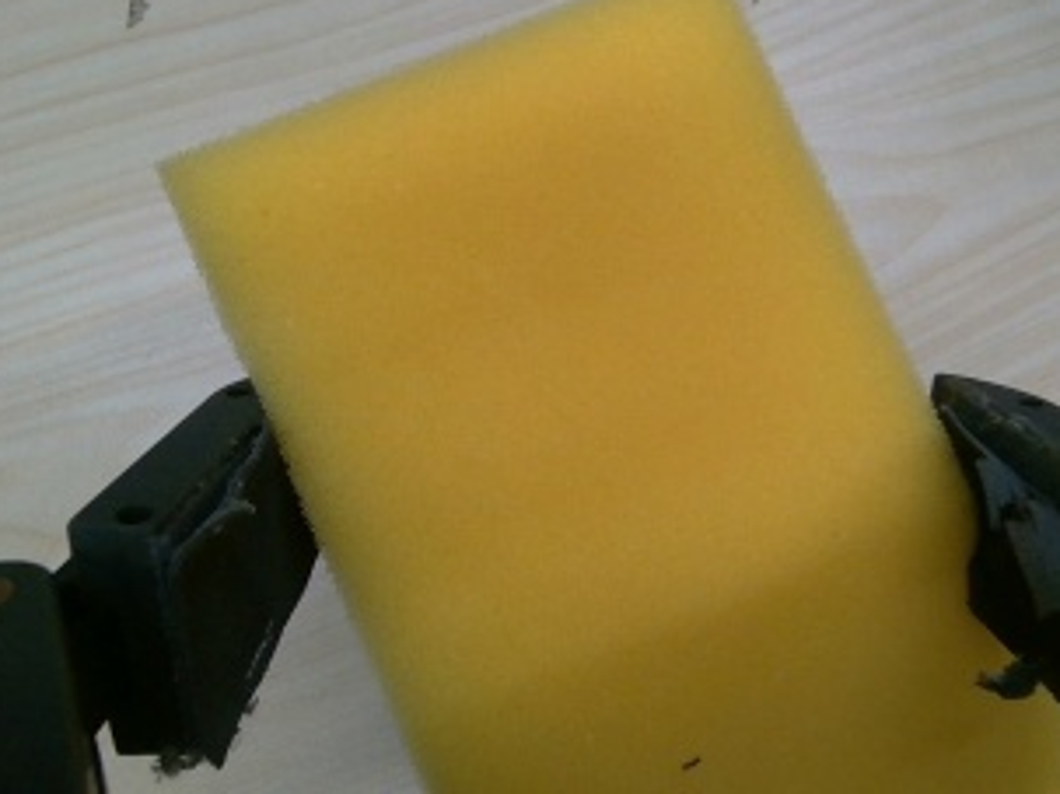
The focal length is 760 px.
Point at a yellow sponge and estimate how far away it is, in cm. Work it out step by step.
Pixel: (617, 452)
Opposite edges: (347, 593), (902, 350)
Size in the image = √((902 - 347)² + (593 - 350)²) = 606 px
Real size ≈ 6.6 cm
Depth = focal length · real size / size in the image = 760 · 6.6 / 606 = 8.3 cm
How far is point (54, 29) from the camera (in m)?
0.219
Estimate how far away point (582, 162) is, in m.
0.080
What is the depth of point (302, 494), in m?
0.080
